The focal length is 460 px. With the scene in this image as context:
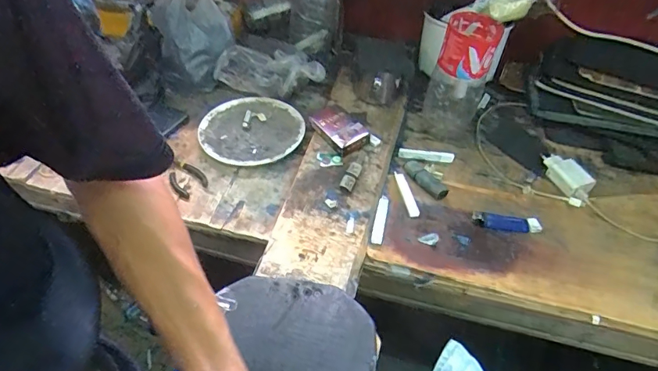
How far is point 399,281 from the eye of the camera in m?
0.637

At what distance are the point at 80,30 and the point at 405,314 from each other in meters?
1.020

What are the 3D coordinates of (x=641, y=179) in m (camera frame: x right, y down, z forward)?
(0.511, -0.010, 0.750)

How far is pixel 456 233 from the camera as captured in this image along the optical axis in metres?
0.652

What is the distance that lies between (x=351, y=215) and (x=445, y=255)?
0.456ft

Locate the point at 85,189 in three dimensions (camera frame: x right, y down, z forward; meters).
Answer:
(-0.213, 0.004, 0.403)

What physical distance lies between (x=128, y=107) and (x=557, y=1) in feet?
2.665

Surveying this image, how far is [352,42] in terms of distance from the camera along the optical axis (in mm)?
954

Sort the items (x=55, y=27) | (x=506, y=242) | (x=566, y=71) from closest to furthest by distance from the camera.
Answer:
(x=55, y=27) < (x=506, y=242) < (x=566, y=71)

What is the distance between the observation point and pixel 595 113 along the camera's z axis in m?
0.788

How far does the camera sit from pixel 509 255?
0.637 meters

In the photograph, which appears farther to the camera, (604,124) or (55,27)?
(604,124)

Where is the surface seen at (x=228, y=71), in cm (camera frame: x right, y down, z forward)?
(-17.7, -20.0, 80.9)

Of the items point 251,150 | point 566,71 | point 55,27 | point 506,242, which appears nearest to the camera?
point 55,27

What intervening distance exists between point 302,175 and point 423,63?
0.376 m

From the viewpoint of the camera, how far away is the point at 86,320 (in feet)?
1.242

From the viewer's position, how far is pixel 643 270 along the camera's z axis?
62.8 cm

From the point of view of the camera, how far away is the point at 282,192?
0.685 meters

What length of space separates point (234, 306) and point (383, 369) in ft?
2.620

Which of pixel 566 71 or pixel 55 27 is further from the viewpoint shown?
pixel 566 71

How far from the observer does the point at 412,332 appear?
1.153 meters

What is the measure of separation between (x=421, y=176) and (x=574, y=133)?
1.000 ft
